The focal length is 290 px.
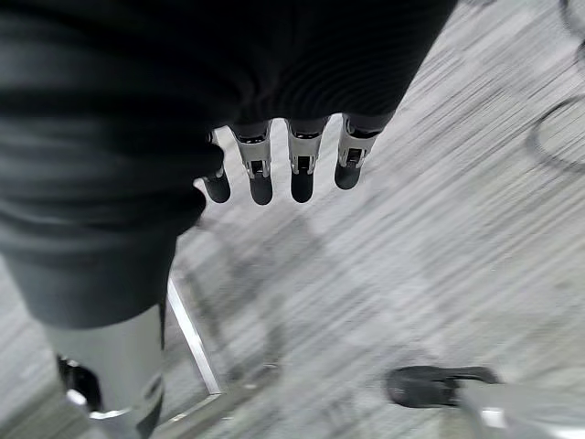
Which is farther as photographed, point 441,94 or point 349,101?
point 441,94

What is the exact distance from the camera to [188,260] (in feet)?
2.48

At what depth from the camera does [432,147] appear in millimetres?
590

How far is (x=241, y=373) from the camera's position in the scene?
0.67m

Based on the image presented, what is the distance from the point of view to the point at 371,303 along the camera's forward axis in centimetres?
59.6

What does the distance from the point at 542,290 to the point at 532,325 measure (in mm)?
64

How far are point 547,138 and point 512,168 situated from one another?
0.08m

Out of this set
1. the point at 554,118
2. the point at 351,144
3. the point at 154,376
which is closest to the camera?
the point at 154,376

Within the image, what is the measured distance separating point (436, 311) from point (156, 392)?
1.972 feet

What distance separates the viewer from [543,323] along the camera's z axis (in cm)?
50.4

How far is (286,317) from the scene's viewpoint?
64.9 cm

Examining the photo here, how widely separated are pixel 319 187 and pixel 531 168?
15.55 inches

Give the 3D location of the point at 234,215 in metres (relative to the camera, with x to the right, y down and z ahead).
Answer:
(-0.111, -0.045, 0.720)

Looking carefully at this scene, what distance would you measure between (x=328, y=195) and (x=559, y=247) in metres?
0.42

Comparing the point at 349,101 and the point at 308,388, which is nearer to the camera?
the point at 349,101

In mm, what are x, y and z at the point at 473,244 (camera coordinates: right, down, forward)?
(369, 21, 549)

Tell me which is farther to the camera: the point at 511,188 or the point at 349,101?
the point at 511,188

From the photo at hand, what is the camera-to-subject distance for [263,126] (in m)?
0.10

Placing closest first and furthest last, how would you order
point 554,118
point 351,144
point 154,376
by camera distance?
1. point 154,376
2. point 351,144
3. point 554,118

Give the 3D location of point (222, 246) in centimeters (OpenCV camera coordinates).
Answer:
(-14.1, 3.3, 72.2)

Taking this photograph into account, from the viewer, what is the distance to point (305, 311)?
0.64 metres

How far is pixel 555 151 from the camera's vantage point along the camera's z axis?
0.52 metres

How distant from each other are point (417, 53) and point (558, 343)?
0.67 meters
